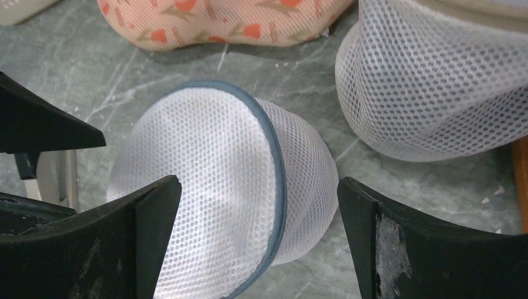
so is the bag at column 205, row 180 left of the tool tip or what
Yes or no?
Yes

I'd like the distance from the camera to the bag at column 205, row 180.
19.3 cm

